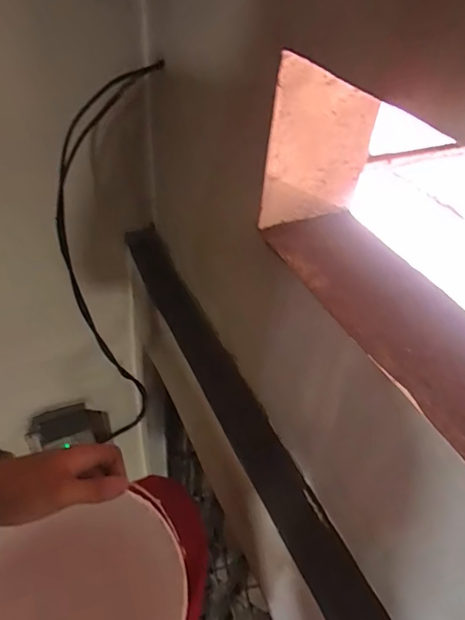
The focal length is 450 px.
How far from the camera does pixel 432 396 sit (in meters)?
0.379

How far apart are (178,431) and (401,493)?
937 mm

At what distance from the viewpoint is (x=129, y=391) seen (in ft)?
3.930

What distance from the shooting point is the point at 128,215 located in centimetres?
90.2

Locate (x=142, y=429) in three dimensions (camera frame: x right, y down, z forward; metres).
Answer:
(-0.254, 0.337, 1.275)

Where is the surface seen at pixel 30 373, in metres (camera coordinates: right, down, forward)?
(-0.480, 0.152, 1.075)

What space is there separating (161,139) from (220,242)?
270 millimetres

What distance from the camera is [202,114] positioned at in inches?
30.87

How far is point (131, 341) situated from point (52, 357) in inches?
7.42

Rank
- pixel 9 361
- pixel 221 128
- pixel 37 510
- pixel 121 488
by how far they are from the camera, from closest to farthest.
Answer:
pixel 37 510, pixel 121 488, pixel 221 128, pixel 9 361

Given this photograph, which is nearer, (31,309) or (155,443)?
(31,309)

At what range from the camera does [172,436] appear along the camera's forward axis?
1.292 meters

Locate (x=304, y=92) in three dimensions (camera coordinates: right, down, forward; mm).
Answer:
(71, -215, 446)

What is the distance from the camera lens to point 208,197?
93.3cm

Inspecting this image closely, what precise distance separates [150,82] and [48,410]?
84.2 centimetres

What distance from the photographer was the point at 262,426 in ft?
3.063

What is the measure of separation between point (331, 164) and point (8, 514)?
470mm

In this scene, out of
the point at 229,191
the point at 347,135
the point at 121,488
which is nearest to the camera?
the point at 121,488

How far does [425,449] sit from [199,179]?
68.6cm

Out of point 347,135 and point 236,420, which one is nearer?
point 347,135

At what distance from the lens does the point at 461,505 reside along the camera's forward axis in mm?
352

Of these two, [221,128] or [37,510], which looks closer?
[37,510]

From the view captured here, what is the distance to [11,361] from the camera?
40.73 inches
